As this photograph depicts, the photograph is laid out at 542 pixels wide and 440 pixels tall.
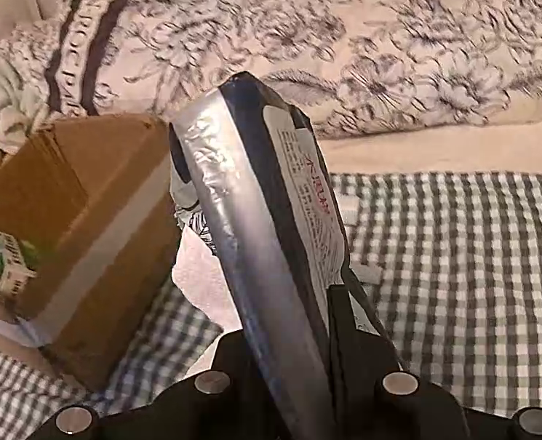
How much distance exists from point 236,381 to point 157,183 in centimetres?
41.0

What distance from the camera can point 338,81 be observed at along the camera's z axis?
575 millimetres

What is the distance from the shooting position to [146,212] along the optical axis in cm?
45.9

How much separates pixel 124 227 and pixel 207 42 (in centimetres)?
34.0

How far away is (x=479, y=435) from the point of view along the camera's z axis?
0.07 m

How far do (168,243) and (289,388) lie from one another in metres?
0.43

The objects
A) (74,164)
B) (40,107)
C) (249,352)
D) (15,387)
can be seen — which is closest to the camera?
(249,352)

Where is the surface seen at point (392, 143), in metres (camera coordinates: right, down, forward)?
(0.165, -0.103, 0.588)

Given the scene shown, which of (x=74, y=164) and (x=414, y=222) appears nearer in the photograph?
(x=414, y=222)

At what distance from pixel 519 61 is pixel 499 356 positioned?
0.40 m

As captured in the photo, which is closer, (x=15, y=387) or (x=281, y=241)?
(x=281, y=241)

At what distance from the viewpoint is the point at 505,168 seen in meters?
0.49

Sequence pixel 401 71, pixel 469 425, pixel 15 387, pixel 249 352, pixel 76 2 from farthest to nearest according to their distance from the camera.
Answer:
pixel 76 2, pixel 401 71, pixel 15 387, pixel 249 352, pixel 469 425

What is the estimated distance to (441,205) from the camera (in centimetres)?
47.0

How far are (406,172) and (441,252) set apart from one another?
0.458 ft

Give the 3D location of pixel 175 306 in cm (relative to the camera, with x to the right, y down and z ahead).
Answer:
(-10.4, 9.4, 47.5)

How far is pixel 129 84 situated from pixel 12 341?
436mm

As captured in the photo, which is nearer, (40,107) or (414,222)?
(414,222)

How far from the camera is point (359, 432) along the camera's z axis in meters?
0.07

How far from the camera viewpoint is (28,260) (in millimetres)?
455

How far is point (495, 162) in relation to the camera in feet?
1.67

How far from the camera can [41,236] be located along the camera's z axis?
0.57 metres

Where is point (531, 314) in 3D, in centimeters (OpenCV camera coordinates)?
(23.0, 8.9, 34.7)
